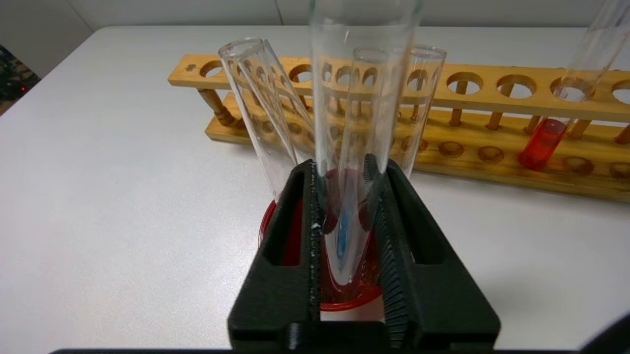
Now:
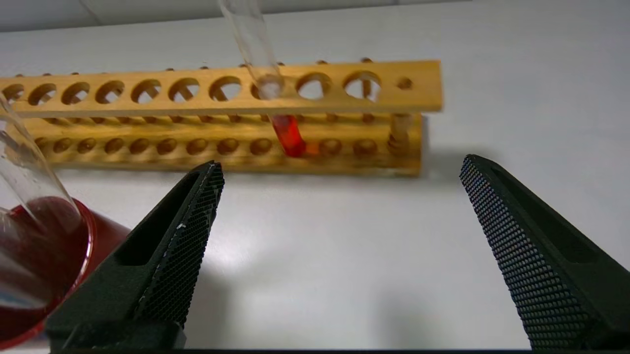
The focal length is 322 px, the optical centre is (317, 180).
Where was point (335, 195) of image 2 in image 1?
[582, 217]
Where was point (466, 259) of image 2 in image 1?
out of view
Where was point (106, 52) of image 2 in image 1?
[294, 48]
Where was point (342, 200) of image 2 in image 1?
[592, 225]
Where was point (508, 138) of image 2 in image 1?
out of view
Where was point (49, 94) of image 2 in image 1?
[298, 75]
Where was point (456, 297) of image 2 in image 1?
out of view
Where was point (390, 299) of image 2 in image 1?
out of view
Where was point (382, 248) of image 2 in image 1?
out of view
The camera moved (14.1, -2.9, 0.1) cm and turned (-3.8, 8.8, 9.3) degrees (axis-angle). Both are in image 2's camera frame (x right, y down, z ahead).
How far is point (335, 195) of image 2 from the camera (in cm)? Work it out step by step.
In image 1: (582, 217)
Lens distortion: small
Corrected for the turn = (582, 217) rotated by (3.8, -8.8, -9.3) degrees = (508, 158)
Shift in x = 508 - 335 = 173 px
Pixels from centre = 508 - 317 = 191 px
Depth = (focal length × move right - pixels from centre × move ahead) / shift = (322 × 14.1 - 191 × 0.1) / 173 = (4540.2 - 19.1) / 173 = 4521.1 / 173 = 26.1 cm
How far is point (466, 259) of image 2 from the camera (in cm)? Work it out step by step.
In image 1: out of view, so can't triangulate
Depth by eye ≈ 21.8 cm
